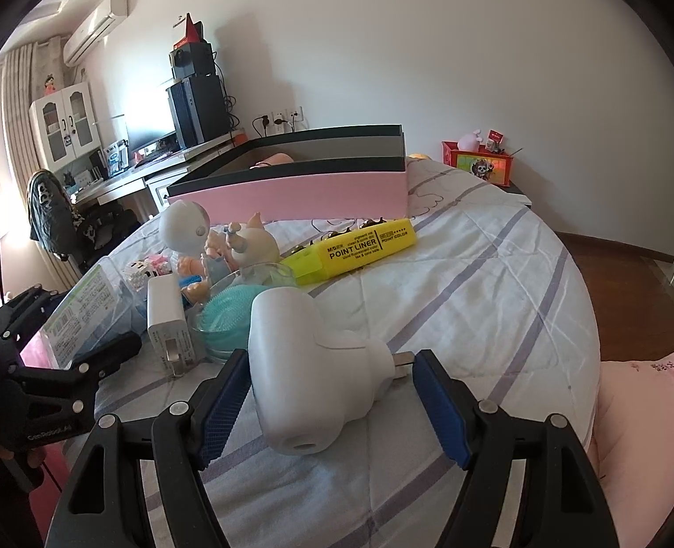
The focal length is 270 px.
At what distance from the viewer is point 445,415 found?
0.075 meters

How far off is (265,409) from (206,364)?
74 millimetres

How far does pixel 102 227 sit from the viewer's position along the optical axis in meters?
1.278

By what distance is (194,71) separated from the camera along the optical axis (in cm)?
91.4

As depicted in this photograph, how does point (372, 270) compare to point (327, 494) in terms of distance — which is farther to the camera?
point (372, 270)

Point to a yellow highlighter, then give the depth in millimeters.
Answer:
(358, 247), 187 millimeters

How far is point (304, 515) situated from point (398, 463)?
42mm

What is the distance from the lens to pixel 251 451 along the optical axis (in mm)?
94

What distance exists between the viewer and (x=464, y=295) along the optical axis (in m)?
0.153

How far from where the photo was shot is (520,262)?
17.1 cm

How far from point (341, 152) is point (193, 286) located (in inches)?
14.46

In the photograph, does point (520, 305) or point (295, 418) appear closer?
point (295, 418)

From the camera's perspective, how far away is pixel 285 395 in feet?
0.265

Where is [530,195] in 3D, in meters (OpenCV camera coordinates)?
(1.135, -0.471, 1.249)

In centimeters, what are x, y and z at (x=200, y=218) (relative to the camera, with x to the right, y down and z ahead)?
(-10.4, -4.4, 18.6)

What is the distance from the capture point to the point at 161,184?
102.5 centimetres

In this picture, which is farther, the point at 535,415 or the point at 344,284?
the point at 344,284

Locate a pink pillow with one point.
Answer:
[645, 401]

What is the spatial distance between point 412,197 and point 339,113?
47.48 inches
